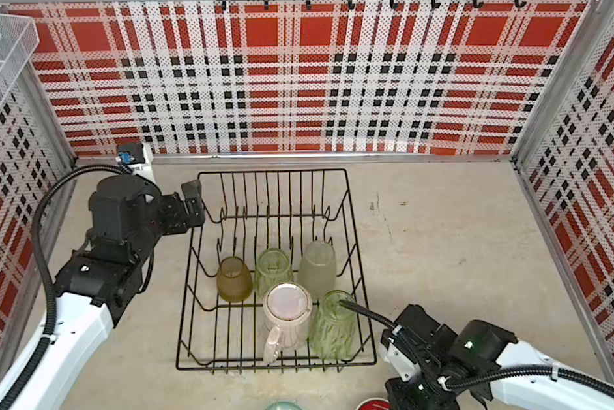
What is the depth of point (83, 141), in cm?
123.5
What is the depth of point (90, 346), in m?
0.510
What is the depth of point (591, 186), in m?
1.008
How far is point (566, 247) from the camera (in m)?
1.091
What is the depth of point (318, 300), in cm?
79.4
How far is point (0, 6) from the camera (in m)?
0.927
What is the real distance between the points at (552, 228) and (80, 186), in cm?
115.3
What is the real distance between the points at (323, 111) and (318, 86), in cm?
8.2
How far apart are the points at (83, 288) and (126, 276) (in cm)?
5.1
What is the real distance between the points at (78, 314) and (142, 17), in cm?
68.9
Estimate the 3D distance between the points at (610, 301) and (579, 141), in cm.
34.4
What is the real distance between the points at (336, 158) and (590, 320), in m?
0.696
